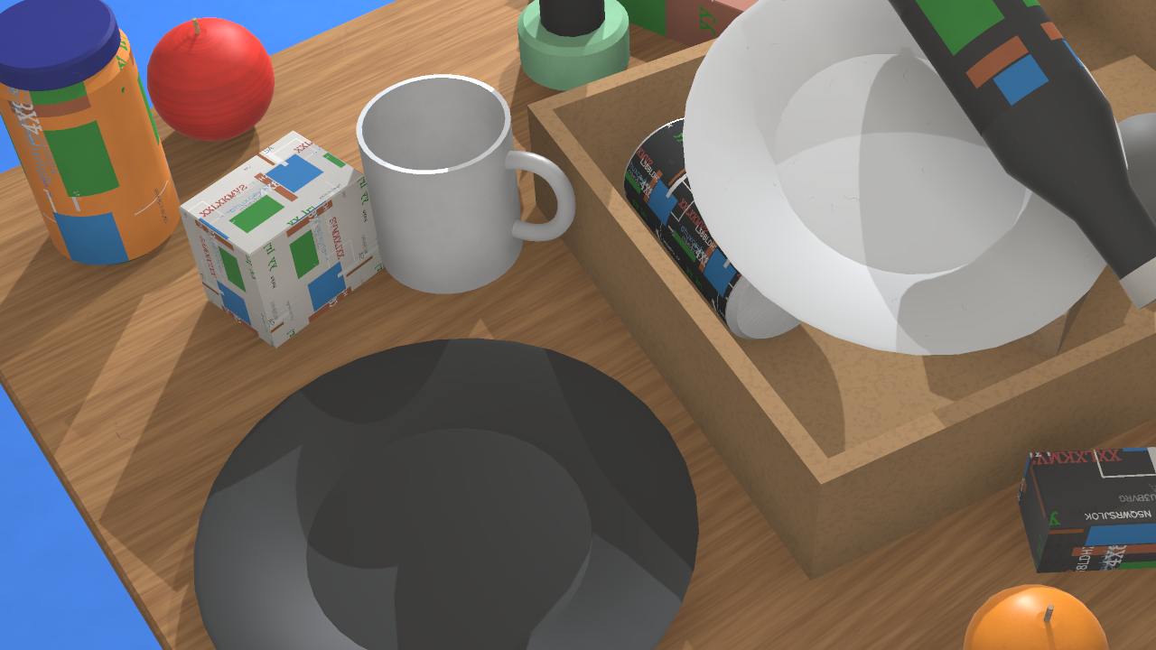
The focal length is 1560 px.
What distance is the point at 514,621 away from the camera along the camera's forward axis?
0.723m

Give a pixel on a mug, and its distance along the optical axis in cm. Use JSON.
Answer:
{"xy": [454, 205], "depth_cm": 82.9}

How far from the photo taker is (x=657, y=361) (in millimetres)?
824

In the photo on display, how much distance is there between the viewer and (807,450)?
0.693 meters

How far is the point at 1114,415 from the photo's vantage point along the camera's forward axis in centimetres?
76.8

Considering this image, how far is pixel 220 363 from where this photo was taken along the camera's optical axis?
0.848 metres

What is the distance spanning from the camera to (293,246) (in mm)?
823

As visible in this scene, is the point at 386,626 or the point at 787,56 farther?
the point at 787,56

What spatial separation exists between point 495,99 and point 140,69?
5.154 ft

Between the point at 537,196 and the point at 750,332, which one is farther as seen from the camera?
the point at 537,196

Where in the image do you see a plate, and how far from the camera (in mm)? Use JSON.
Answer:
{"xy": [870, 187], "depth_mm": 808}

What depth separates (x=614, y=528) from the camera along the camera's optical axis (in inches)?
29.60

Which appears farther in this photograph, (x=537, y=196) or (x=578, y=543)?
(x=537, y=196)

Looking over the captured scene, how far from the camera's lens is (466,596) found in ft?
2.408

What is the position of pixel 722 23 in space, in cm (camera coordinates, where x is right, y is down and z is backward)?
(9.2, -19.1, -98.7)

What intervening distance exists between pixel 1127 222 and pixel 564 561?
320mm

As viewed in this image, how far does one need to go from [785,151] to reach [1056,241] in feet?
0.475

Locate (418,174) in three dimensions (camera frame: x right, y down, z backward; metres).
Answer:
(-0.083, -0.078, -0.811)

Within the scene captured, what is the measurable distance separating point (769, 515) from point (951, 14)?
0.265 metres
